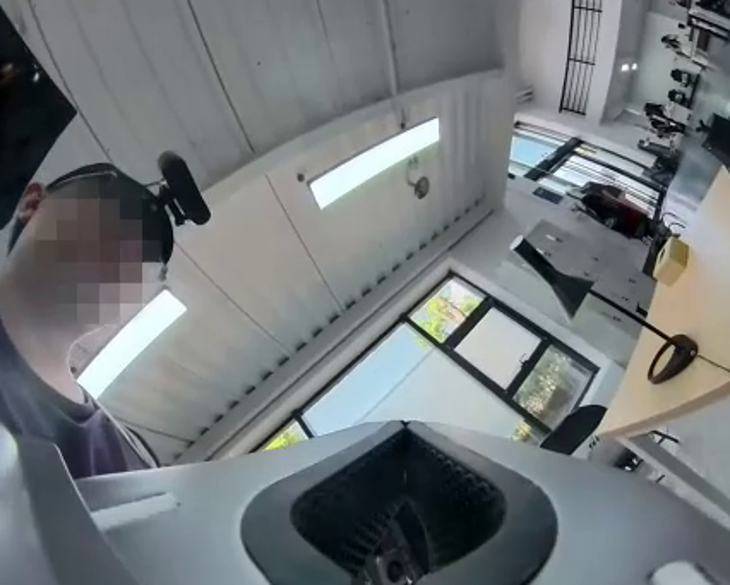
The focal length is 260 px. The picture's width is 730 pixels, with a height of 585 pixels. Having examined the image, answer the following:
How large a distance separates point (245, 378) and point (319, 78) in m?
2.598

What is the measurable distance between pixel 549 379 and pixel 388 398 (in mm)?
1758

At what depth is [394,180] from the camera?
230.8cm

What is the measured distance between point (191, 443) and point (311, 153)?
10.010 ft

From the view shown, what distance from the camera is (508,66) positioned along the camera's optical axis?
75.95 inches

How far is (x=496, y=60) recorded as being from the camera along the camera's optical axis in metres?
1.968

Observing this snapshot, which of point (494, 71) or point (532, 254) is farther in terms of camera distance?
point (494, 71)

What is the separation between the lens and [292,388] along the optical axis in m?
2.638

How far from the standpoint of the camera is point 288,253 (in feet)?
6.747

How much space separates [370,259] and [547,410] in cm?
241.3

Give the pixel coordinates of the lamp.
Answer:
(674, 352)

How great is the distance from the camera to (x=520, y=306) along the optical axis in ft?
8.572

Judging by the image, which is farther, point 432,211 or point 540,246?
point 432,211

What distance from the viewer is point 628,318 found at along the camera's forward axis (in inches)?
63.66

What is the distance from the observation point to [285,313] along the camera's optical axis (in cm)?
235.7

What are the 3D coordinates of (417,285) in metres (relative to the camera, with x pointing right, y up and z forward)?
(0.613, 0.080, 3.011)

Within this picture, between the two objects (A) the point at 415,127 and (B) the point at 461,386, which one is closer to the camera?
(A) the point at 415,127

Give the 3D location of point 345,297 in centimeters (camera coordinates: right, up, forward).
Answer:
(-21.1, -5.5, 276.7)
